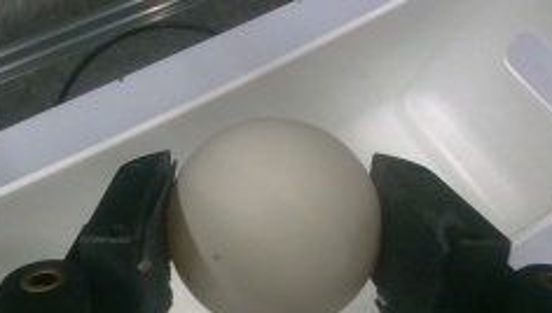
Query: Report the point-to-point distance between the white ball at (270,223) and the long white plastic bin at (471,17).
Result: Measured in 3D, the distance from the white ball at (270,223) to the long white plastic bin at (471,17) is 0.197 m.
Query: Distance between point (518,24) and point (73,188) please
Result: Point (518,24) and point (73,188) sit about 0.196 m from each other.
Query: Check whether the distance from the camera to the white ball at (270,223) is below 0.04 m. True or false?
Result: False
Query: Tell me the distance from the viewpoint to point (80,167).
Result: Along the camera's viewing axis, point (80,167) is 0.163 m out.
